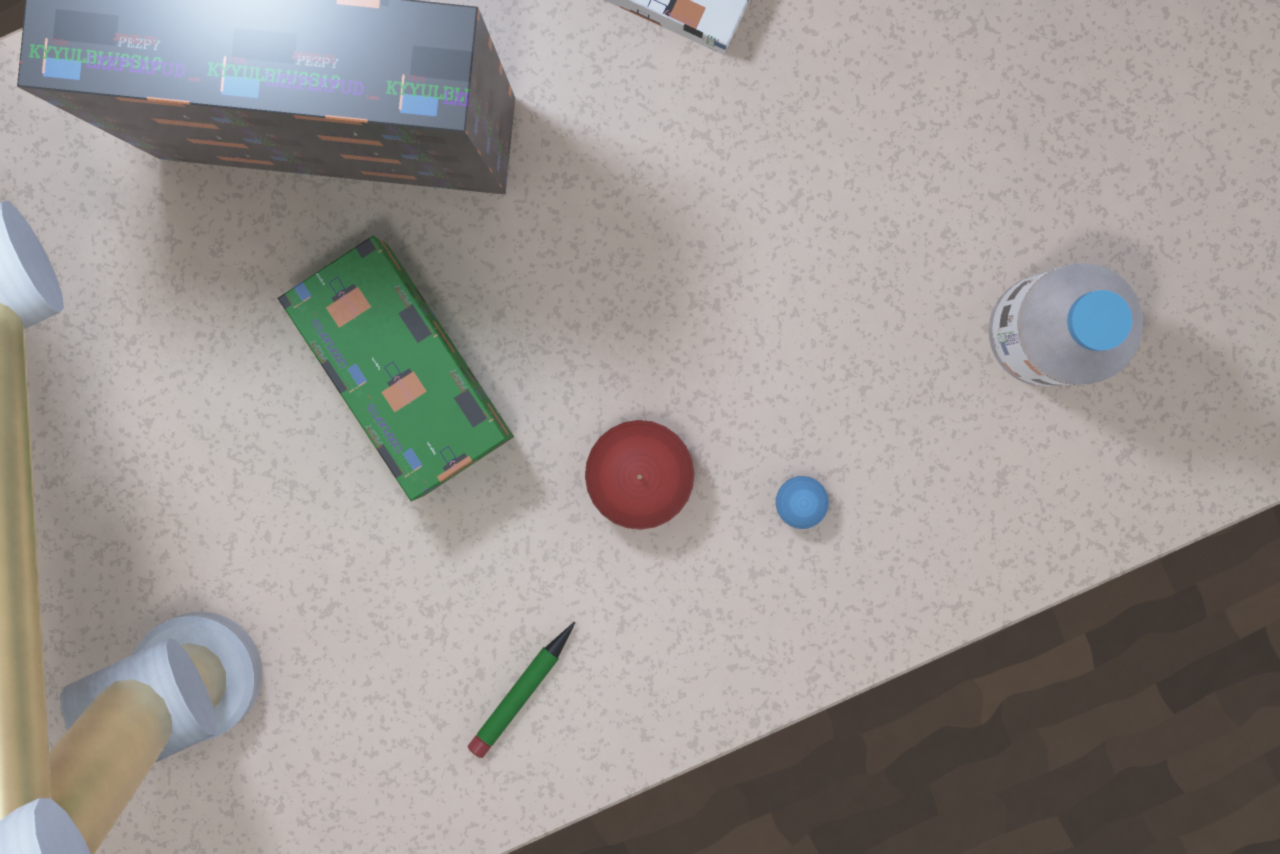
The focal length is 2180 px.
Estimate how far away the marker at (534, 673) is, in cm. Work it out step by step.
Real size: about 9.3 cm
Opposite edges: (474, 753), (574, 622)
Size in the image = sqrt((574 - 474)^2 + (753 - 622)^2) = 165 px
Distance from the camera = focal length * real size / size in the image = 2180 * 9.3 / 165 = 122.9 cm
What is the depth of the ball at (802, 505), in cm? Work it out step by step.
Real size: about 2.9 cm
Opposite edges: (802, 476), (802, 528)
Size in the image = 528 - 476 = 52 px
Distance from the camera = focal length * real size / size in the image = 2180 * 2.9 / 52 = 121.6 cm
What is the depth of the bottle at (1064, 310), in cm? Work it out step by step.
Real size: about 6.1 cm
Opposite edges: (1063, 266), (1068, 384)
Size in the image = sqrt((1068 - 1063)^2 + (384 - 266)^2) = 118 px
Distance from the camera = focal length * real size / size in the image = 2180 * 6.1 / 118 = 112.7 cm
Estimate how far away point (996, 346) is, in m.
1.224
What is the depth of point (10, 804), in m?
0.806
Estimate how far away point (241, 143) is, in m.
1.106
